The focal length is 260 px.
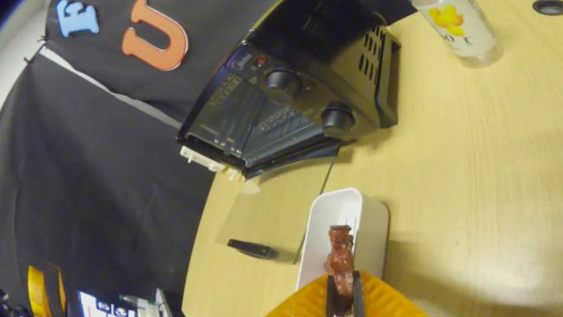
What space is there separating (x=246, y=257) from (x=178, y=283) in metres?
1.18

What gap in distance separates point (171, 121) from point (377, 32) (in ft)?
3.35

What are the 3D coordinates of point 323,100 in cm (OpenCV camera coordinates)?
(4.2, -7.0, 26.3)

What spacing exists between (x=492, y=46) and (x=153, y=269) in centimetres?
168.8

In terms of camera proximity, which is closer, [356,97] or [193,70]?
[356,97]

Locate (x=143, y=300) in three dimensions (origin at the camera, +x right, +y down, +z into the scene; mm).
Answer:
(-881, 890, 1144)

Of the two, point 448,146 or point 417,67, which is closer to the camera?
point 448,146

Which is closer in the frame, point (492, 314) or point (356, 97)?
point (492, 314)

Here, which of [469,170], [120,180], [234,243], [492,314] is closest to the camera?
[492,314]

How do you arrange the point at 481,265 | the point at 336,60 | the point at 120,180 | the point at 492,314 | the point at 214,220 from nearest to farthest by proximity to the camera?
the point at 492,314 → the point at 481,265 → the point at 336,60 → the point at 214,220 → the point at 120,180

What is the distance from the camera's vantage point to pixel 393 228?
235 millimetres

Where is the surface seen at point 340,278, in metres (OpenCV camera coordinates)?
(0.028, 0.072, 0.120)

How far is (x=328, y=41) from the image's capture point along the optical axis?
0.856 ft

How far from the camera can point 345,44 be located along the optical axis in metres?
0.28

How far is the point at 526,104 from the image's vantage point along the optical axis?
0.523 feet

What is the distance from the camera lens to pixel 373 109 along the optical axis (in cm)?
27.0

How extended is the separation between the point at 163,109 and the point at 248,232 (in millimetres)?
814

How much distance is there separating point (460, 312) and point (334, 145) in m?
0.28

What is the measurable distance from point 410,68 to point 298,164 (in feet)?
0.89

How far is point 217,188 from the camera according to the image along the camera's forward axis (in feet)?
2.85

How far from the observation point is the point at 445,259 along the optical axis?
6.74 inches

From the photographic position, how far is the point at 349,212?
261 mm

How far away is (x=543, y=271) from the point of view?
92 mm
